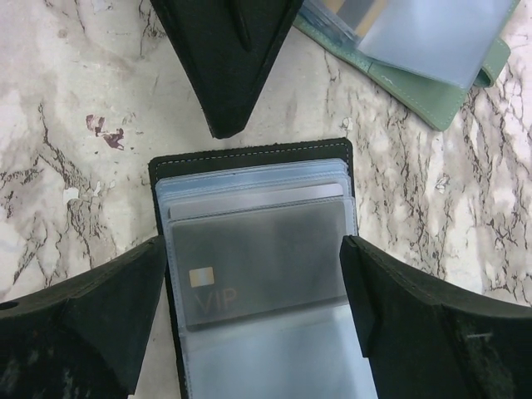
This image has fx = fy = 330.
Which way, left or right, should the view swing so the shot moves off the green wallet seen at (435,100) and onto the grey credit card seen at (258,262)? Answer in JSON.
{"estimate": "left"}

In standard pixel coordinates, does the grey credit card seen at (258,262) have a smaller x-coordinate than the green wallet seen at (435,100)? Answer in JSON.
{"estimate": "yes"}

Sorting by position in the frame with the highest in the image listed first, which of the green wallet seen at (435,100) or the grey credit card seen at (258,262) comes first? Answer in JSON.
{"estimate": "the green wallet"}

